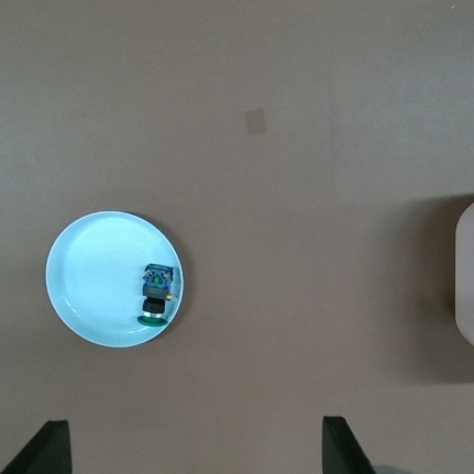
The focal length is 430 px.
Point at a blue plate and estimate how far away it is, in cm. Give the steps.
Location: (98, 260)
Opposite edges: (68, 325), (161, 232)
Size in the image = sqrt((161 - 68)**2 + (325 - 232)**2) = 132 px
Real size ~ 18.3 cm
Distance = focal length * real size / size in the image = 430 * 18.3 / 132 = 59.6 cm
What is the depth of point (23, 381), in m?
0.615
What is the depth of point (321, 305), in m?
0.569
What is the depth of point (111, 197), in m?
0.560
